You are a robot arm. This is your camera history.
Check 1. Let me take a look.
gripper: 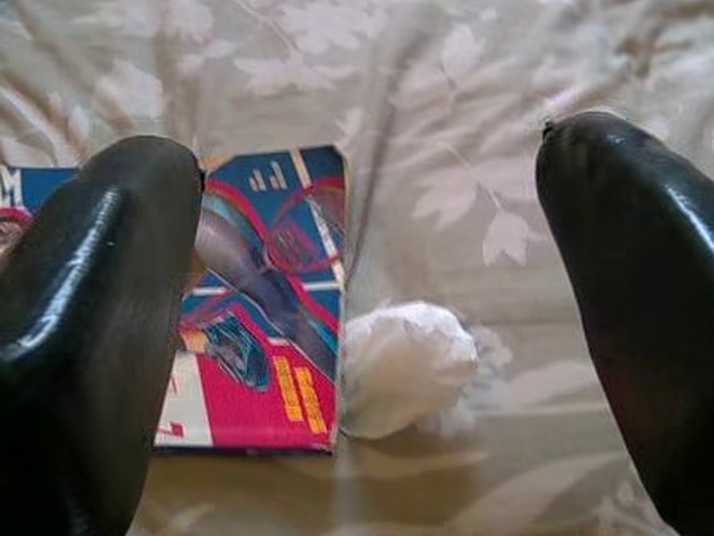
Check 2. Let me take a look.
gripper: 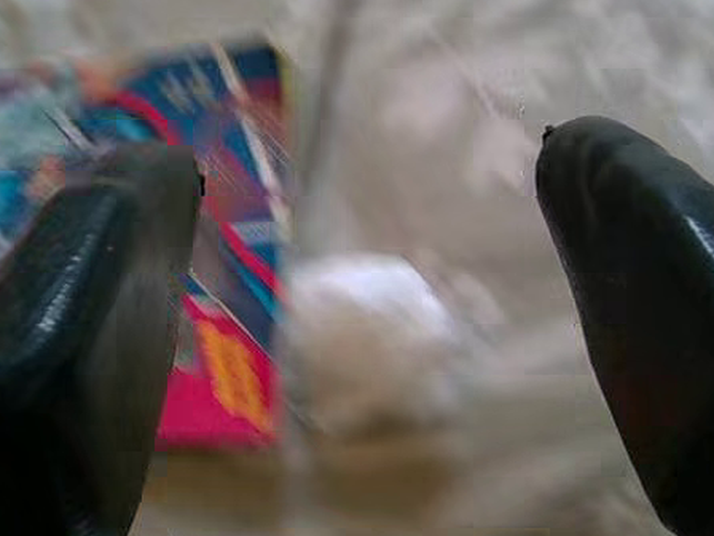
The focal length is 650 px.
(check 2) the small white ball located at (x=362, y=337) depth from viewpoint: 224 millimetres.
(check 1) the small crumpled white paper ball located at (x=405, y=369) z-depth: 281 millimetres.
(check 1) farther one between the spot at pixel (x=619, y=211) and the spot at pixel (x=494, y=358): The spot at pixel (x=494, y=358).
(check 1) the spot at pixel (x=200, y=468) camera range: 281 millimetres.
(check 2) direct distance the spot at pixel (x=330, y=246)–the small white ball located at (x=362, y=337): 38 millimetres.
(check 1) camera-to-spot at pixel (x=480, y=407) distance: 279 millimetres.
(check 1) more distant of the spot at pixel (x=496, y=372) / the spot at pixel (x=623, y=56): The spot at pixel (x=623, y=56).
